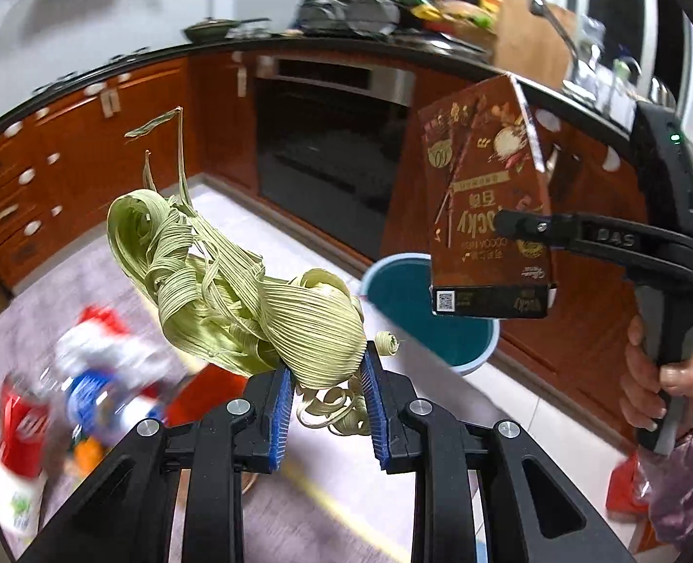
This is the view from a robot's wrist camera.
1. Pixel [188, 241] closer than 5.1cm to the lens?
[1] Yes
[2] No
[2] No
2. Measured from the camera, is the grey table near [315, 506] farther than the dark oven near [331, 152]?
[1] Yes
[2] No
[2] No
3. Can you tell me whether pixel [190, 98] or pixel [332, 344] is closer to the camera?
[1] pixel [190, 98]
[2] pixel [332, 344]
[2] pixel [332, 344]
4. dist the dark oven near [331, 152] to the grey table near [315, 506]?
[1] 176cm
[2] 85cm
[2] 85cm
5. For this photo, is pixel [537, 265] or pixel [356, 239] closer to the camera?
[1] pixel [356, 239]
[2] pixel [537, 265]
[2] pixel [537, 265]
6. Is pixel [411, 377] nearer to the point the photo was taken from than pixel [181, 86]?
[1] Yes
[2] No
[1] Yes
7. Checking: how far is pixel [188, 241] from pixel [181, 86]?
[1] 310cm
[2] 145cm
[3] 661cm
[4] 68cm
[2] 145cm
